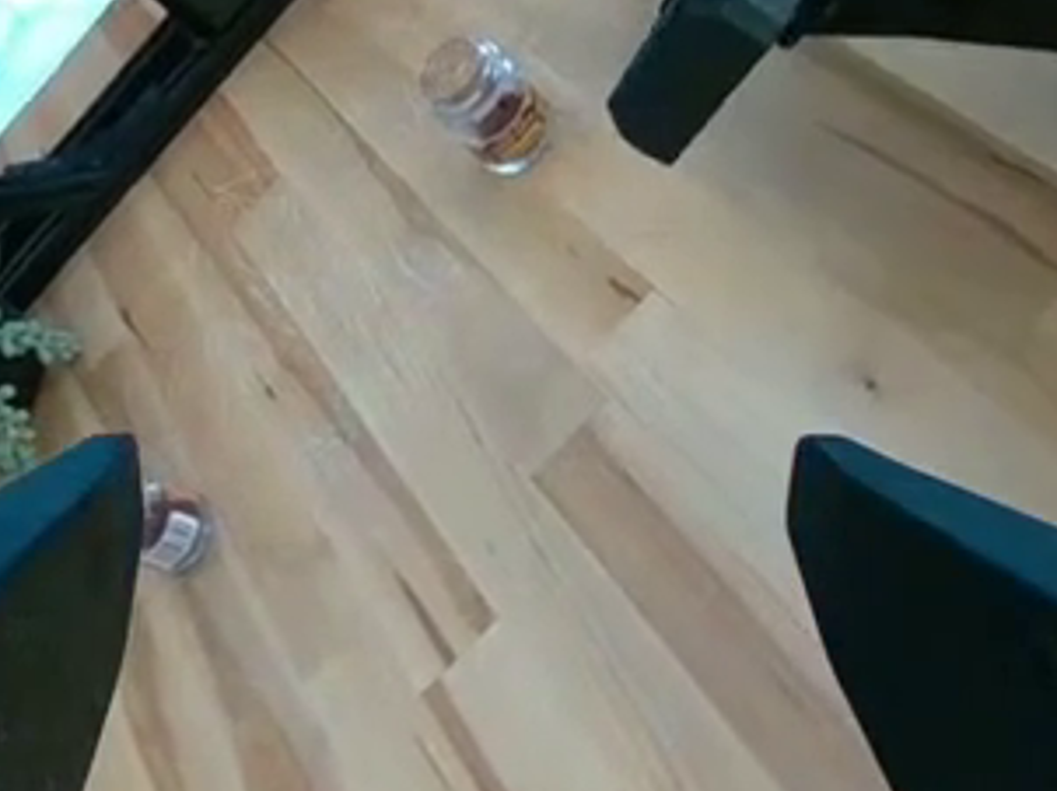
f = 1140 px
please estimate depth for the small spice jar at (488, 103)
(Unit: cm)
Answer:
approx. 49.5 cm
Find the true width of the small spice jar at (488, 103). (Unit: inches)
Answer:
approx. 1.5 in
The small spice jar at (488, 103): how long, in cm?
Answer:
approx. 6.7 cm
